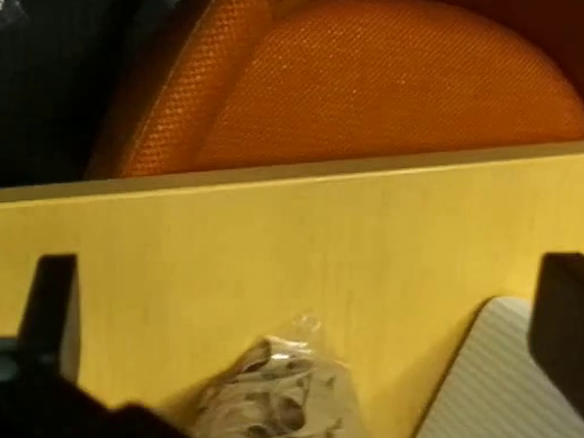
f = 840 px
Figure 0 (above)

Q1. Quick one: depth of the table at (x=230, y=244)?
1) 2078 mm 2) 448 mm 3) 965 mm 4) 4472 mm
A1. 2

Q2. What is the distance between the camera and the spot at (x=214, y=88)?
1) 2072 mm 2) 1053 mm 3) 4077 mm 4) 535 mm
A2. 4

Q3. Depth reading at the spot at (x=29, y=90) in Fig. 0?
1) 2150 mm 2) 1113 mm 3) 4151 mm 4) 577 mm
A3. 2

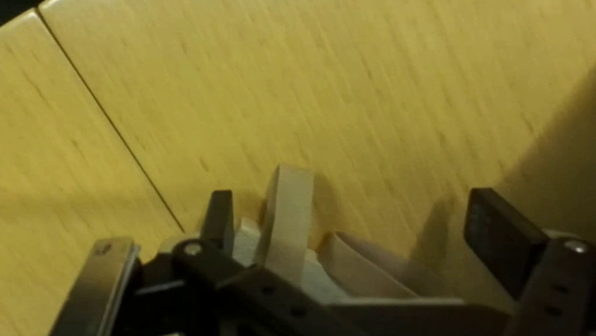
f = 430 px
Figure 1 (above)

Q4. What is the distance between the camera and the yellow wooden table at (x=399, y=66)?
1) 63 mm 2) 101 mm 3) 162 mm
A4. 3

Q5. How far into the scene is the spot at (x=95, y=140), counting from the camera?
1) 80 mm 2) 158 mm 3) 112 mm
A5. 2

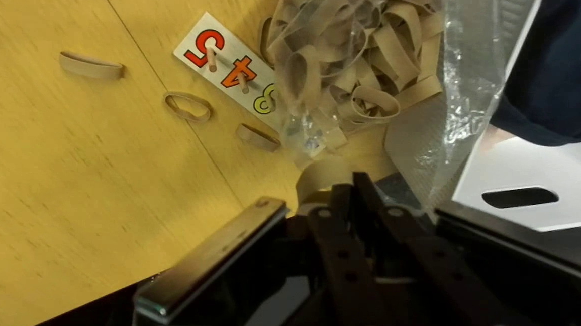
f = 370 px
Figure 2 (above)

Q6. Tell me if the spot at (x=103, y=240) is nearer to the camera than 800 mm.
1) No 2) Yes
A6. 2

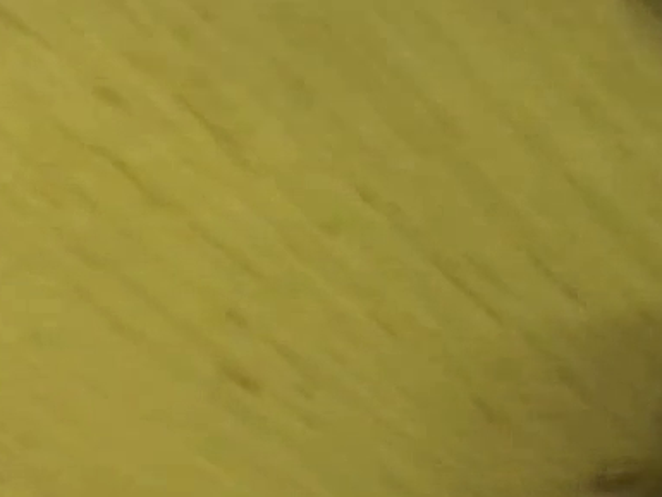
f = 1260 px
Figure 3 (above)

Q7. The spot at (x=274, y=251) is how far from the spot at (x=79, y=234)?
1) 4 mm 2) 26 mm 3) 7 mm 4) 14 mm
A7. 2

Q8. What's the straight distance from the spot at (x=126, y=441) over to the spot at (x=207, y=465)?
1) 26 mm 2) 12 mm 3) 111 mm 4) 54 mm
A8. 2

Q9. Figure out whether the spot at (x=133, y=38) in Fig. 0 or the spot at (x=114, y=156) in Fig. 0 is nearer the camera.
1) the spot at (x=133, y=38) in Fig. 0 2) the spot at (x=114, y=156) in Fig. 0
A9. 2

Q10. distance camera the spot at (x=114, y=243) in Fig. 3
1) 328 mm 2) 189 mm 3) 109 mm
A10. 2

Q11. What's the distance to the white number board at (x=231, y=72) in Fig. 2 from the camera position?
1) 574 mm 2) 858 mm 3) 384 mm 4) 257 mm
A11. 3

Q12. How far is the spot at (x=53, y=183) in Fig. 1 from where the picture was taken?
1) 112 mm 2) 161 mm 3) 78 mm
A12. 2

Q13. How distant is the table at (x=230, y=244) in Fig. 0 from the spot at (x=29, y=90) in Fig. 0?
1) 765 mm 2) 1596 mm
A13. 1

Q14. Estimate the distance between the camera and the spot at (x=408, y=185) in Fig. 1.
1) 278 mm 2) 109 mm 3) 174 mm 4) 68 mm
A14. 3

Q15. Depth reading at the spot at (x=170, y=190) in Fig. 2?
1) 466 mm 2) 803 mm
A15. 1

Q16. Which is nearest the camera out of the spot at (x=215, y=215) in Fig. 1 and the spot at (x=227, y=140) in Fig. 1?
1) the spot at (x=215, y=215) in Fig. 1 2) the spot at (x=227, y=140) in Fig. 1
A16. 1

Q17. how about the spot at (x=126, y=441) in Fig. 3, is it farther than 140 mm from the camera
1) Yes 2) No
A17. 1

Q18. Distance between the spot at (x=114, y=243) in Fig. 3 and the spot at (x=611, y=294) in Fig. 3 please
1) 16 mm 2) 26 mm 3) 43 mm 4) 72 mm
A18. 4

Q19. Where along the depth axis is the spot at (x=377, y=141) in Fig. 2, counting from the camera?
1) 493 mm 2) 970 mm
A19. 1

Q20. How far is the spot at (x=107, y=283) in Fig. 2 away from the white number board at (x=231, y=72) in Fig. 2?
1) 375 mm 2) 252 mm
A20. 1

